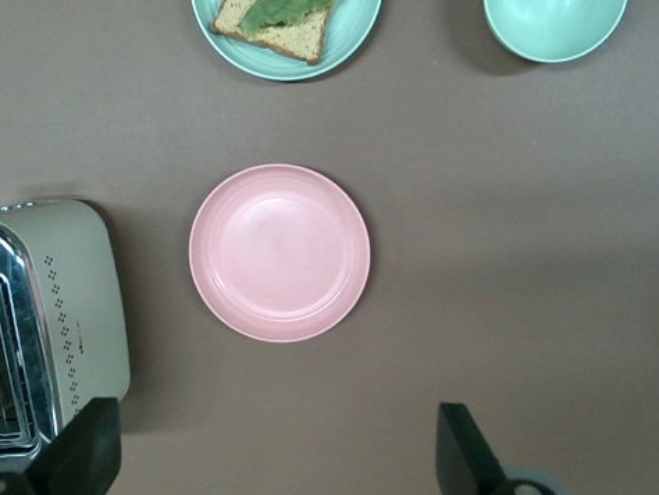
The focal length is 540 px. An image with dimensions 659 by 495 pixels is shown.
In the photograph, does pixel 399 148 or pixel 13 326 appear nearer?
pixel 13 326

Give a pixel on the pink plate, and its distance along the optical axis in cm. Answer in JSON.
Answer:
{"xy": [280, 252], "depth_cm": 60.5}

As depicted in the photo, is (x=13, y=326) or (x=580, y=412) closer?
(x=13, y=326)

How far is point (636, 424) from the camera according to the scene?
63.1 cm

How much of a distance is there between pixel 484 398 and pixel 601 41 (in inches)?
15.68

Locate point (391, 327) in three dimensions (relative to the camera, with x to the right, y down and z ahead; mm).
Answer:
(70, 90, 619)

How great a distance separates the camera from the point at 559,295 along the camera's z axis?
60.7cm

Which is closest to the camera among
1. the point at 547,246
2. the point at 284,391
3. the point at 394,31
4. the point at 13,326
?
the point at 13,326

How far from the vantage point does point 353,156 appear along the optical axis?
585mm

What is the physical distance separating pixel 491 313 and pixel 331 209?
21.4 centimetres

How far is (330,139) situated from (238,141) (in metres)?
0.101

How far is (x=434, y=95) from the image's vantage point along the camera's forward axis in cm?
57.1

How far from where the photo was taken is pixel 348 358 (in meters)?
0.627

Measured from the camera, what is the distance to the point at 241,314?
612 mm

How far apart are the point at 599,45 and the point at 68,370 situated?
23.02 inches

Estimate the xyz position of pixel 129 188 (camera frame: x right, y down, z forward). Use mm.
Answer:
(-225, -67, 597)

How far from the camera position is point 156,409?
2.114 feet

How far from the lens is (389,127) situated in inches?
22.78
